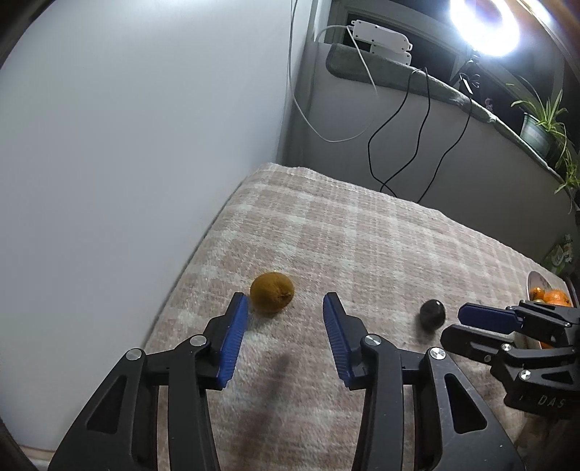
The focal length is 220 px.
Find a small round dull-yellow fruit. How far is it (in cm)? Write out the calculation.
Location: (270, 290)
Edges: (250, 293), (294, 293)
Size in the image = 294 - 250 = 44 px
Actual size ≈ 2.7 cm
Depth = focal length · actual size / size in the image = 220 · 2.7 / 44 = 13.5 cm
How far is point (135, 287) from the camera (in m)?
0.113
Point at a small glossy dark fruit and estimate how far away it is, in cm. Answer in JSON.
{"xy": [431, 314], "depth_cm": 13.4}
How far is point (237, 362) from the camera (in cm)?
11.4
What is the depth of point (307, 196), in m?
0.230
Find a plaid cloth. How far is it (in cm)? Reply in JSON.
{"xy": [389, 254], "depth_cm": 18.8}
